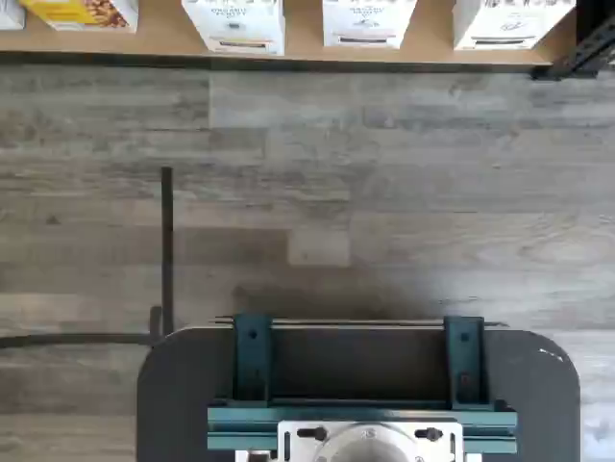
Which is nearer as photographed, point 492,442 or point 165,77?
point 492,442

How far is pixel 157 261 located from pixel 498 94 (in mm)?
647

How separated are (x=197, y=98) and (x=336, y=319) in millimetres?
447

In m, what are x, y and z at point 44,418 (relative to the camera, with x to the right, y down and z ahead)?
(-0.461, 0.300, 0.992)

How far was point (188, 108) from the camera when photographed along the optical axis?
3.282 feet

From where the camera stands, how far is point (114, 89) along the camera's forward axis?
100.4 cm

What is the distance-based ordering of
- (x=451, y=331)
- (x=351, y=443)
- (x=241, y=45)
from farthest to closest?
(x=241, y=45), (x=451, y=331), (x=351, y=443)

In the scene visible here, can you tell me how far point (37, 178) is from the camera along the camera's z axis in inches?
39.59

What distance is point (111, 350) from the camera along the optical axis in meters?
0.995

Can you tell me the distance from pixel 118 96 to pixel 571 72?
0.756 metres

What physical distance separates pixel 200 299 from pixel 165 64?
40.5 cm

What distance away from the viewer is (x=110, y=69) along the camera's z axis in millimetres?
1005

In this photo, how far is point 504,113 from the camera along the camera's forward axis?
3.240 feet

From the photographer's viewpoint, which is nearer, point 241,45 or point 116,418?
point 241,45

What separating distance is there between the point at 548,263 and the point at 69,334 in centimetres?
82.0

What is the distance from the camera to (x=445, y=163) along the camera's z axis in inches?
38.88

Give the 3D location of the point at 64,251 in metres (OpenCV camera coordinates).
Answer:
(-0.431, 0.017, 1.002)

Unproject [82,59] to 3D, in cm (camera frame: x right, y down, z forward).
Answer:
(-38.9, -30.3, 97.3)

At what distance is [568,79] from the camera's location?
987 millimetres

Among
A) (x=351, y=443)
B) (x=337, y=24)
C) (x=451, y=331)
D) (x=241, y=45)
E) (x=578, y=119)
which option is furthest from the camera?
(x=578, y=119)

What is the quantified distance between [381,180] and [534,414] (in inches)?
18.34

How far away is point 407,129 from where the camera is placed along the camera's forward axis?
990mm

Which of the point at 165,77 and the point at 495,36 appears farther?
the point at 165,77
